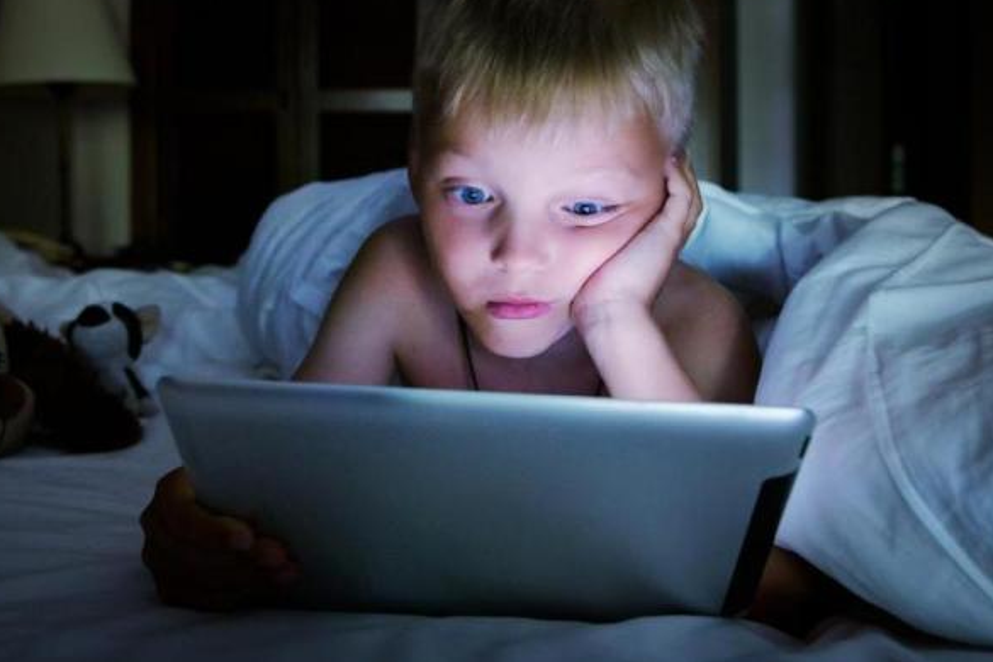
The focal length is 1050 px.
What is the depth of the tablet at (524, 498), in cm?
49.3
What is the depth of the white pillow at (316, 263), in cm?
116.3
